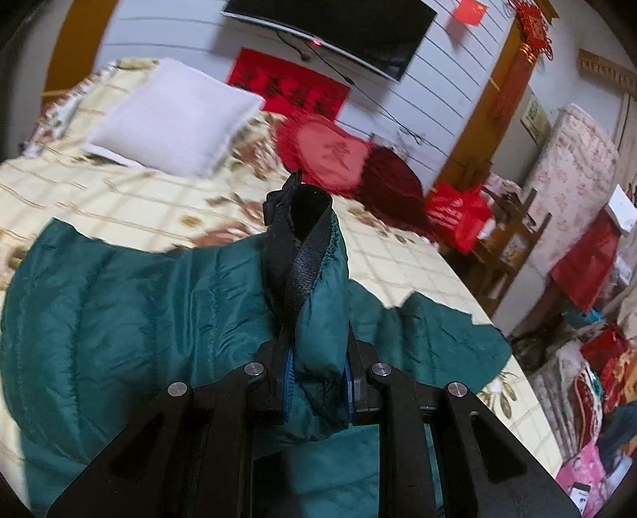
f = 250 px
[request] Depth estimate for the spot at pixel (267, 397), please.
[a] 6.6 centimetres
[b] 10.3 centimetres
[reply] a
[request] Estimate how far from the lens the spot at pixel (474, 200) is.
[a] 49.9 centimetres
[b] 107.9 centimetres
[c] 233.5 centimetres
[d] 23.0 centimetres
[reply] b
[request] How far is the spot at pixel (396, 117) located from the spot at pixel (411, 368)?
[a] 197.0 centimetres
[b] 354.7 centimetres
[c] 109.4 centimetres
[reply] c
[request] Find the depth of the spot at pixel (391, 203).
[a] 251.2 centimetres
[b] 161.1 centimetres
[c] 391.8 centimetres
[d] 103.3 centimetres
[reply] d
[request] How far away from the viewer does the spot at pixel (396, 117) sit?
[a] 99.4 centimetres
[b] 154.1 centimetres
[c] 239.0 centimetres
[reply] a
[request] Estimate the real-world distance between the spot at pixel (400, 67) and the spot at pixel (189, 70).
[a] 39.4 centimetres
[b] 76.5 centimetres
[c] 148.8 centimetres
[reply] b
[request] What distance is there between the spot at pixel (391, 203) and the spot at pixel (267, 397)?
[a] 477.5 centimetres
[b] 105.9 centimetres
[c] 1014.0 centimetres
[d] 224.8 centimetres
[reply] b
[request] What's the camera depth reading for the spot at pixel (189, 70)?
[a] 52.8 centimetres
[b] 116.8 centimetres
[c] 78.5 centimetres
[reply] a
